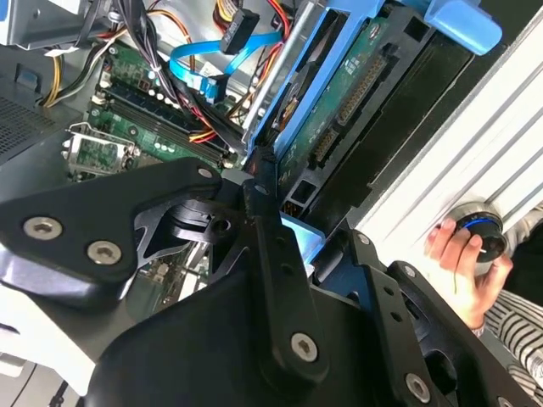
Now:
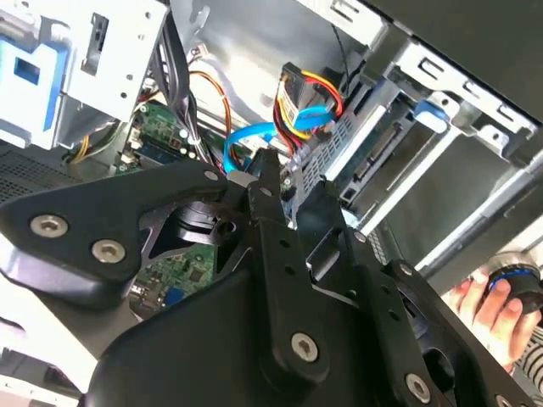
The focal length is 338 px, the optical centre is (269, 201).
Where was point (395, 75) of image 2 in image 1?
out of view
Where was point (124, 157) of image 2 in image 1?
[94, 98]
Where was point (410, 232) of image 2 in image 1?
hidden
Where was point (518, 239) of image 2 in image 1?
[478, 187]
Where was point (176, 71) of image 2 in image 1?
out of view
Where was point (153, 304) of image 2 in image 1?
hidden
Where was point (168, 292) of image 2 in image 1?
hidden
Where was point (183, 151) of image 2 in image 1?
[152, 93]
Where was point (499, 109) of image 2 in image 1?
out of view
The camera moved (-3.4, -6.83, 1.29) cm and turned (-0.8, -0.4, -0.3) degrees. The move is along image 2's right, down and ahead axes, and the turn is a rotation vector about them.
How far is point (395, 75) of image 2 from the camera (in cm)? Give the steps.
In image 1: out of view, so can't triangulate
Estimated depth ≈ 19.2 cm
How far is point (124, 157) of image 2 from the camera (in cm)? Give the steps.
In image 1: (94, 98)
Lens distortion: small
With the camera's turn undone = (94, 98) rotated by (0.8, 0.4, 0.3) degrees = (97, 92)
Parallax in y = 92 - 157 = -65 px
Pixels from centre = 92 - 201 = -109 px
Depth = (focal length * move down - pixels from centre * move ahead) / parallax = (338 * (-6.83) - (-109) * 1.29) / (-65) = (-2308.54 - (-140.61)) / (-65) = -2167.93 / (-65) = 33.4 cm
